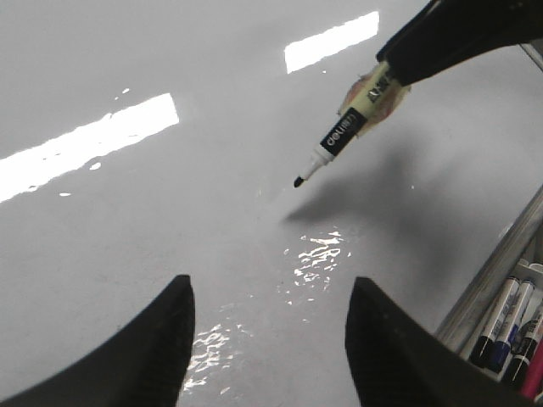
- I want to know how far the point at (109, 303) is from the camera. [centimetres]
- 21.0 cm
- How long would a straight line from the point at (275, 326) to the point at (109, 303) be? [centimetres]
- 9.1 cm
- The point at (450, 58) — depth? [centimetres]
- 21.5 cm
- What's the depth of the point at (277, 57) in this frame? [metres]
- 0.335 m
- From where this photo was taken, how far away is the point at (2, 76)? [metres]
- 0.235 m
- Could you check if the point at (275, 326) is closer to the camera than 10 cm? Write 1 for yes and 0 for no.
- 0
